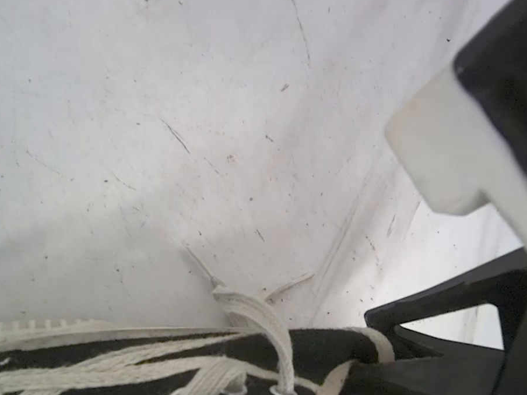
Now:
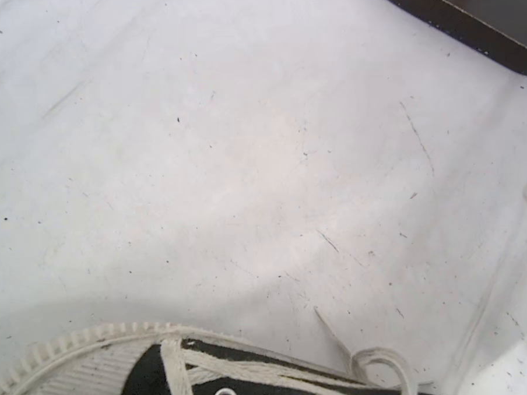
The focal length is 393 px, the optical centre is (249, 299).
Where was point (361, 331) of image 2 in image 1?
[215, 257]
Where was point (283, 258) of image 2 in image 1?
[111, 155]
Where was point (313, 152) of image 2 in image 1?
out of view
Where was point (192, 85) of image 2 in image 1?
out of view
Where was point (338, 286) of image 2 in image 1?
[188, 199]
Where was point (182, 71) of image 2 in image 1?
out of view
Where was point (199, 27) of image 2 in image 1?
out of view
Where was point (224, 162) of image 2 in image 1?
out of view
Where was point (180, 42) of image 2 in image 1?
out of view
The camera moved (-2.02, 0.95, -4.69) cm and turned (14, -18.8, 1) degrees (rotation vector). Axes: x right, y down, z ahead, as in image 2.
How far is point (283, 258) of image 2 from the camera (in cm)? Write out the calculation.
Match in image 1: (111, 155)
Lens distortion: small, but non-square pixels can throw off triangulation
Estimated depth ≈ 22.5 cm
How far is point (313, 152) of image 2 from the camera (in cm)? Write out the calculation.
Match in image 1: out of view, so can't triangulate
Estimated depth ≈ 25.2 cm
